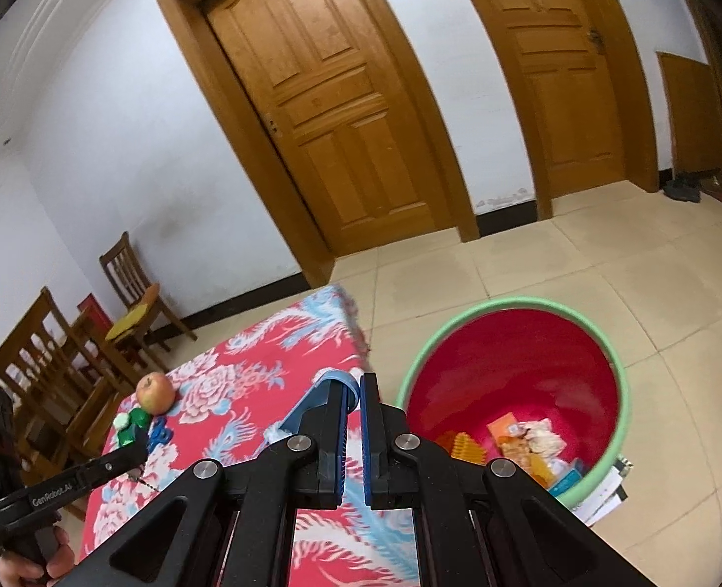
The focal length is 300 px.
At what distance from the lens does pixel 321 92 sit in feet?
4.411

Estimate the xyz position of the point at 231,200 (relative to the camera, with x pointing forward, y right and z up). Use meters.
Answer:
(1.482, -0.691, 0.505)

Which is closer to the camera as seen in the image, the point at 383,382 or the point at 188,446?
the point at 188,446

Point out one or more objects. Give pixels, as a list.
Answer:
- curved light-blue plastic strip [308,405]

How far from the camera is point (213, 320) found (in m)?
2.001

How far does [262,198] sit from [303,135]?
429 mm

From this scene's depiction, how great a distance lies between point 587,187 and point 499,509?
2.043m

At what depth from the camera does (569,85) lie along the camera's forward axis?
42.46 inches

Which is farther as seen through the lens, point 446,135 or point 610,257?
point 446,135

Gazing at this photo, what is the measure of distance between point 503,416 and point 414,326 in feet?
2.517

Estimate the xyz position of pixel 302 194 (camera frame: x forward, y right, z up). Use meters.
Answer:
(1.729, -0.348, 0.591)

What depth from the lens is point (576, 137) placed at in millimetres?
1254

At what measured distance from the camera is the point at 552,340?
12.10 inches

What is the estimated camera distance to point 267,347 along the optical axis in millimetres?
434

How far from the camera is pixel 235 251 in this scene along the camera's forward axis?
1.670 metres

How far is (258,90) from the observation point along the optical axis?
1360 millimetres

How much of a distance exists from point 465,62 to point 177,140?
1.471 metres

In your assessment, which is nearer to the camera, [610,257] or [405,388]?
[405,388]
